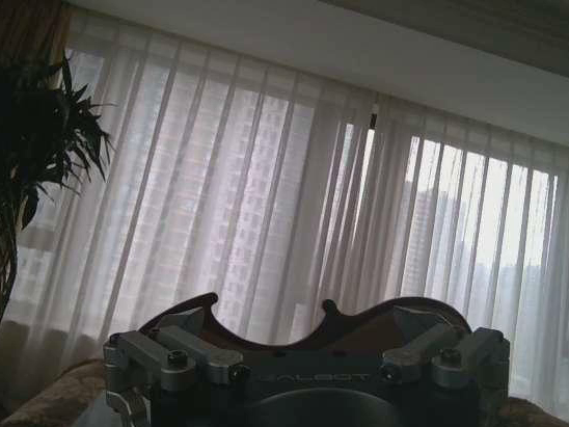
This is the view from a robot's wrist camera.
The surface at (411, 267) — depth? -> About 2.69 m
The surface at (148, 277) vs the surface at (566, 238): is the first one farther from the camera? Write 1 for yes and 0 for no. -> 0
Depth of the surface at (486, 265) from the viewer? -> About 2.77 m
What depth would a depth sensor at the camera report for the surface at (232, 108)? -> About 2.57 m
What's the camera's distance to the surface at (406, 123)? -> About 2.81 m
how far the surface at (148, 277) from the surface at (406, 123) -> About 1.95 m
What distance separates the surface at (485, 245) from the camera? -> About 2.79 m
